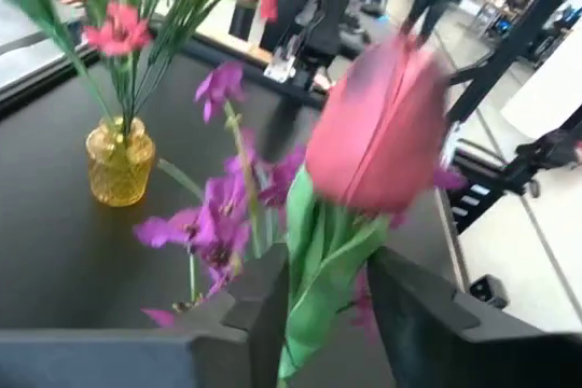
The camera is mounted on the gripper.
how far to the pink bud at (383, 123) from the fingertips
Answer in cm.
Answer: Estimated at 4.7cm.
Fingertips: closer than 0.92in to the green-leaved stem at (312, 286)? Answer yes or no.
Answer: yes
